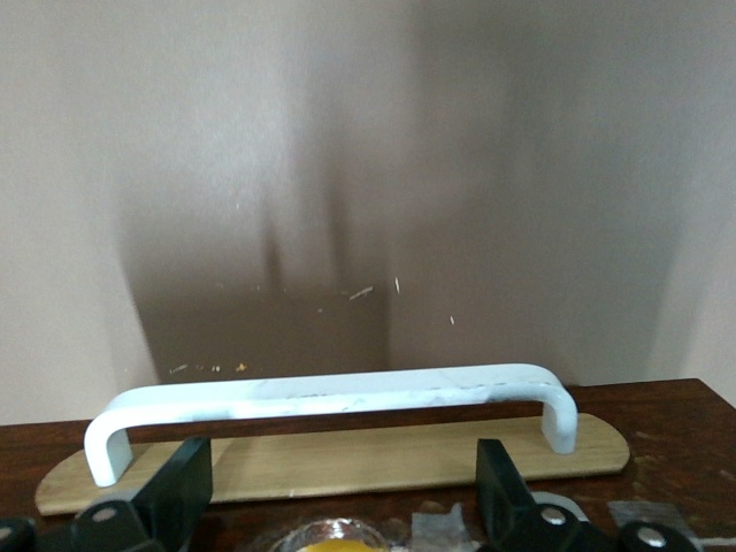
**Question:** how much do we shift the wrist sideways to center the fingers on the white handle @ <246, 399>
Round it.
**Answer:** 4 centimetres to the left

